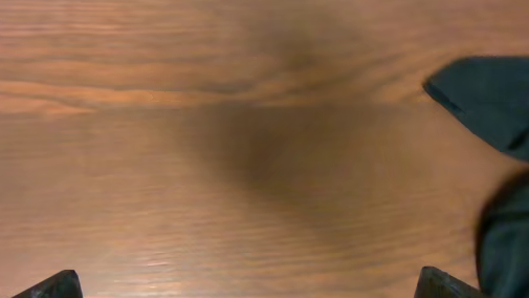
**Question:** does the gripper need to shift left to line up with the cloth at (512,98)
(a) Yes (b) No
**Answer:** b

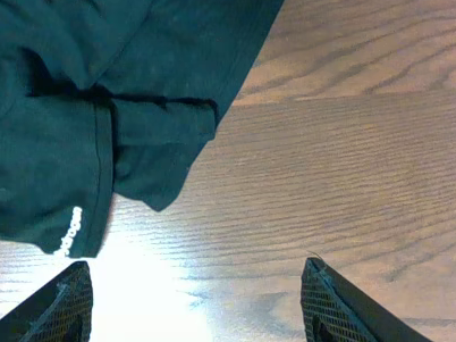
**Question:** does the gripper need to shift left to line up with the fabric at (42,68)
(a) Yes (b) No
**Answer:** a

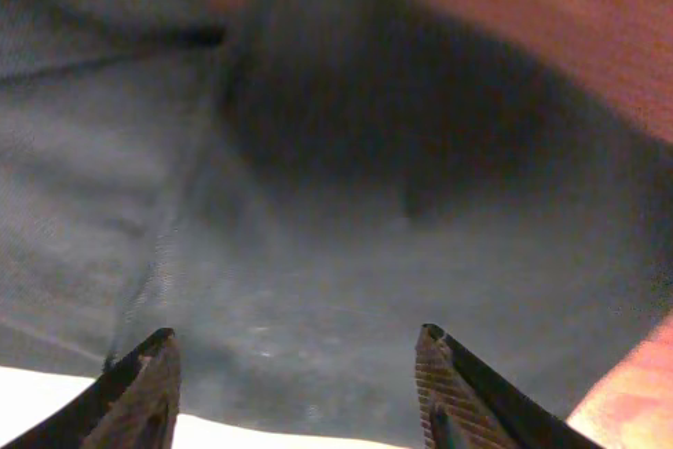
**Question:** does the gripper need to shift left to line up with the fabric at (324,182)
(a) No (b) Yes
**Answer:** a

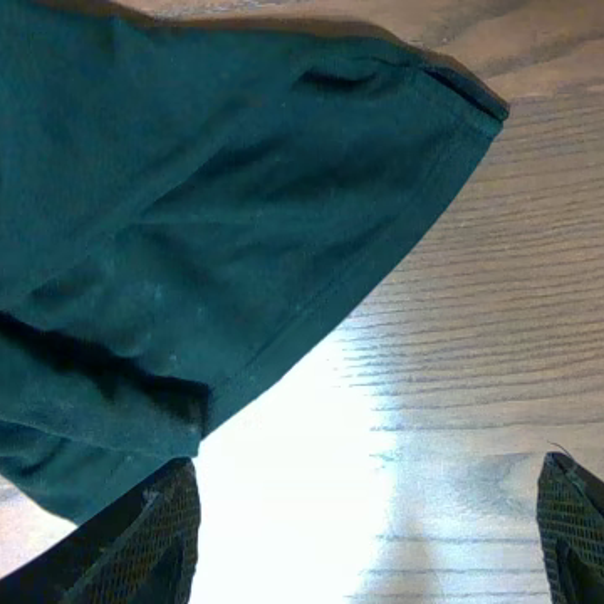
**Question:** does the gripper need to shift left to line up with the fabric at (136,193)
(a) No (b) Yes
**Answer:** b

